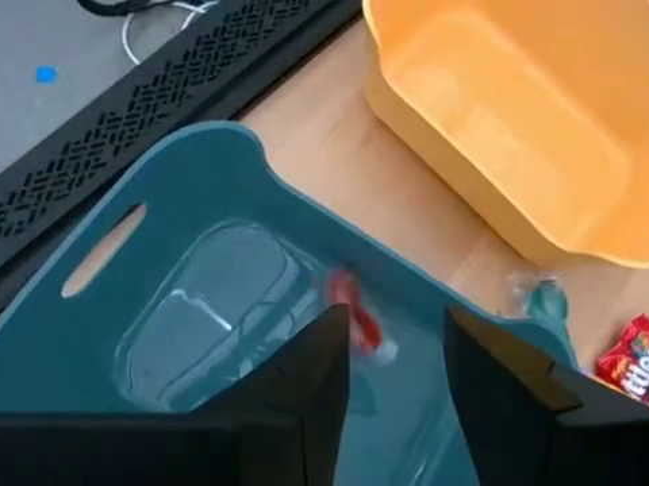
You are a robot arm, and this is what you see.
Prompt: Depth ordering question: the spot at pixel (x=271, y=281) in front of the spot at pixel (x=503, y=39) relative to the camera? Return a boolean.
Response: true

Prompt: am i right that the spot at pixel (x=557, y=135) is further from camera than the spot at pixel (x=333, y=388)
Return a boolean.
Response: true

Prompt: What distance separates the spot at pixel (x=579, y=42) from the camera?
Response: 269 mm

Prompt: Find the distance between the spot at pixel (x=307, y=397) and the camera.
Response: 63 mm

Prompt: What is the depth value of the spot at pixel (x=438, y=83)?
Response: 288 mm

